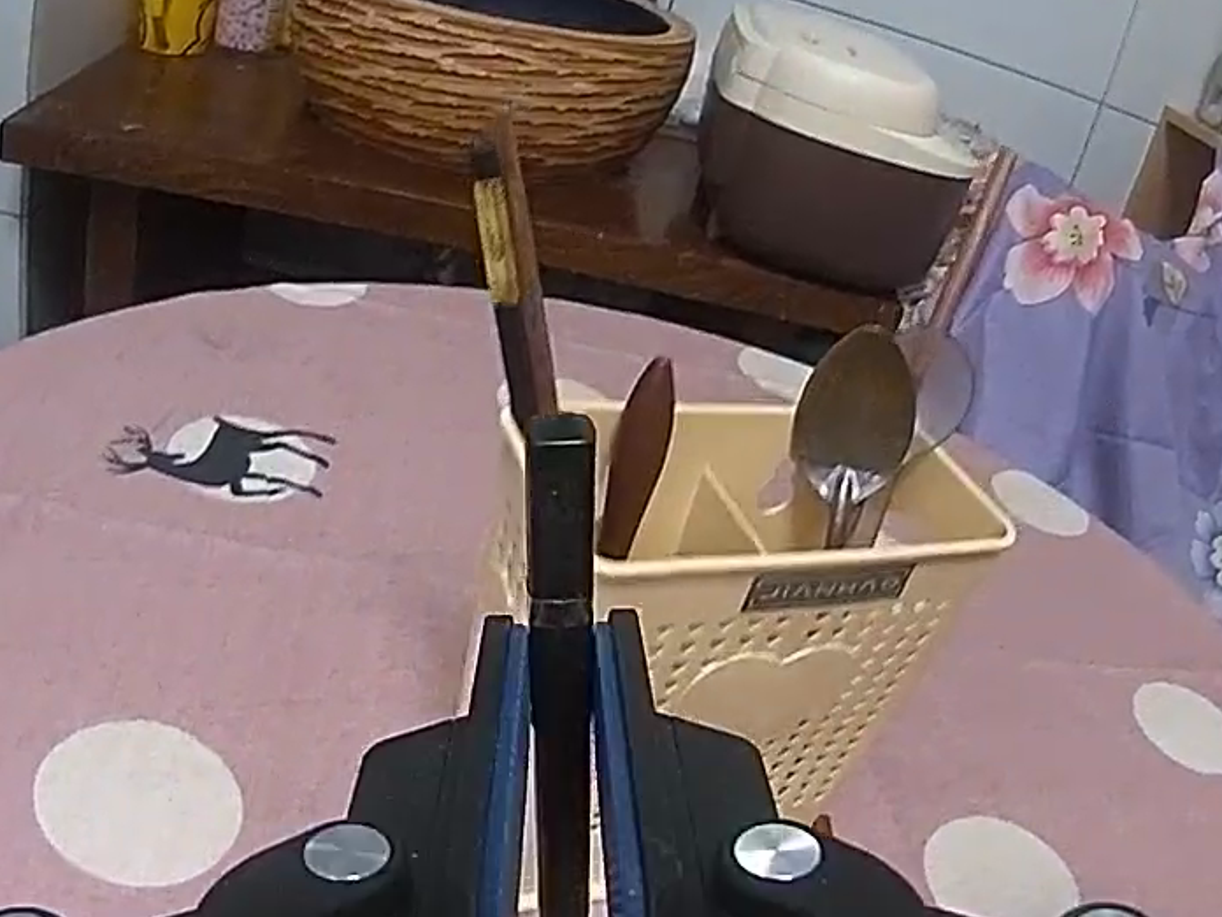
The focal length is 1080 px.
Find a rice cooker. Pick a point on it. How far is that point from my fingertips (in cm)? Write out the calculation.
Where the fingertips would meet: pixel (559, 651), depth ≈ 13.1 cm
Rice cooker: pixel (836, 171), depth ≈ 81.3 cm
Forward = object depth − fingertip depth = 81.3 − 13.1 = 68.2 cm
Right of the fingertips ≈ 21.5 cm
Down from the fingertips ≈ -19.0 cm
Distance = √(forward² + right² + down²) = √(68.2² + 21.5² + (-19.0)²) = 74.0 cm
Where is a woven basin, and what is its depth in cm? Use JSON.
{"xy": [416, 44], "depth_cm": 82.9}
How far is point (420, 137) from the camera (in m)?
0.882
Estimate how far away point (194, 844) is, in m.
0.308
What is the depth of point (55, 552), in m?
0.405
